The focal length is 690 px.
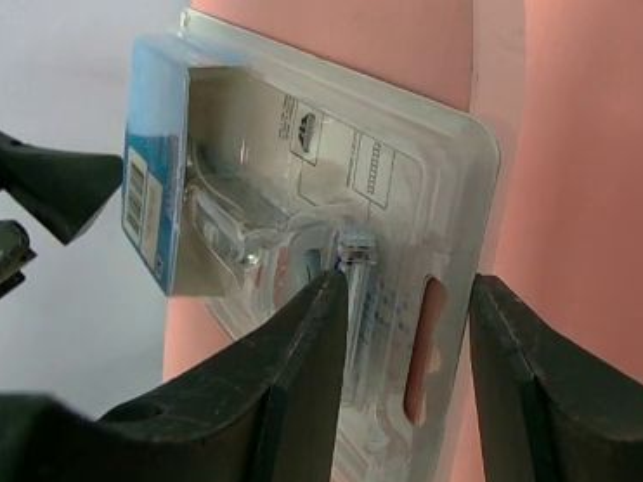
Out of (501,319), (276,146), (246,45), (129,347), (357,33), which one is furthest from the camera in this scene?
(129,347)

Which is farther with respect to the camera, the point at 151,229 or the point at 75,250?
the point at 75,250

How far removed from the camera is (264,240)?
0.192 meters

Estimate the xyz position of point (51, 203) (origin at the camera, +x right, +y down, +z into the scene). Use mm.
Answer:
(-157, -23, 421)

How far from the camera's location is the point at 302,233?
0.569ft

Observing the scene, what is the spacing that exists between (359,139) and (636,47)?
0.184 meters

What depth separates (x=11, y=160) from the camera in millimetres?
418

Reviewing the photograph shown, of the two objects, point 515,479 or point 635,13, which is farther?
point 635,13

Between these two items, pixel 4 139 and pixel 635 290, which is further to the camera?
pixel 4 139

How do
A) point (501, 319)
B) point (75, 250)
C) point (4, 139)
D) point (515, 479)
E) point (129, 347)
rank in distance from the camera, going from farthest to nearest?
point (129, 347)
point (75, 250)
point (4, 139)
point (501, 319)
point (515, 479)

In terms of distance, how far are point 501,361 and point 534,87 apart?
0.269 metres

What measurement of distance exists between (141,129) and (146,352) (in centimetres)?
68.9

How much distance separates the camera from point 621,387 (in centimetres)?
7.9

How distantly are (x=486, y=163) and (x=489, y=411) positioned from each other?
0.166 feet

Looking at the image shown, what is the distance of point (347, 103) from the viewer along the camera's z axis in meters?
0.167

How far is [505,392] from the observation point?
0.288 ft

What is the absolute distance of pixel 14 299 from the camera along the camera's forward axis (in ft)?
2.637

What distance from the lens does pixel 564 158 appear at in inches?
12.55

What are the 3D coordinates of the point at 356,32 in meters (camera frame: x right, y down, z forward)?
(0.009, -0.053, 0.171)

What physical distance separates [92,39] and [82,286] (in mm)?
285

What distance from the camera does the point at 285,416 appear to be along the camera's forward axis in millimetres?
86

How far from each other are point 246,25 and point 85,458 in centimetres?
20.1

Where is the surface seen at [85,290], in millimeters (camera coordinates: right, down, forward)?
(-271, 56, 839)
